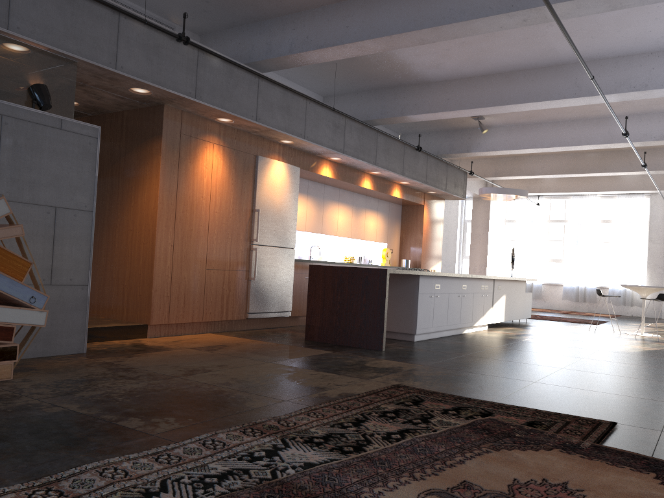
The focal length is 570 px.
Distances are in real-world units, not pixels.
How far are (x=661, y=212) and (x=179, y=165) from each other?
51.0 ft

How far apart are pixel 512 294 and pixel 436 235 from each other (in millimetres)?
2585

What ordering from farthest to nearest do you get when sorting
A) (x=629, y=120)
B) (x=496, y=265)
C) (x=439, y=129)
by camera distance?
(x=496, y=265), (x=439, y=129), (x=629, y=120)

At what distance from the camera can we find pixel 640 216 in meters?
17.7

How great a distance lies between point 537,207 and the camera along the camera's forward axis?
1943 centimetres

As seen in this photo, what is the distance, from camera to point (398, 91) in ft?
30.9

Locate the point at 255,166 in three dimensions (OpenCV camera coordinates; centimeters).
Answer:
(-140, -132, 800)

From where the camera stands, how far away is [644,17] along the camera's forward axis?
6511mm

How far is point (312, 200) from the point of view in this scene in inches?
396

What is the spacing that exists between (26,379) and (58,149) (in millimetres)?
2097

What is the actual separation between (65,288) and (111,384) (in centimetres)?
155

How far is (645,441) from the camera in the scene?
3432mm

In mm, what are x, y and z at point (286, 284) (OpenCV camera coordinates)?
(-1048, 340, 8578)

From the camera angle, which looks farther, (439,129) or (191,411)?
(439,129)

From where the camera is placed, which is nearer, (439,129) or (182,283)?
(182,283)

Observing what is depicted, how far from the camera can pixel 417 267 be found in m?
12.6

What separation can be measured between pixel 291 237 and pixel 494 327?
4.51 metres

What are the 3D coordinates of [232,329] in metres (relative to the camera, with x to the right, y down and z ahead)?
(-1.69, 0.93, 7.82)

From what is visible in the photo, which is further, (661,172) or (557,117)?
(661,172)

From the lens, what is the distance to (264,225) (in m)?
8.11

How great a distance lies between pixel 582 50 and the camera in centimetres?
752

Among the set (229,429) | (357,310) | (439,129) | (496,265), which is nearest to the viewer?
(229,429)

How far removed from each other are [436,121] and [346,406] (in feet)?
28.4
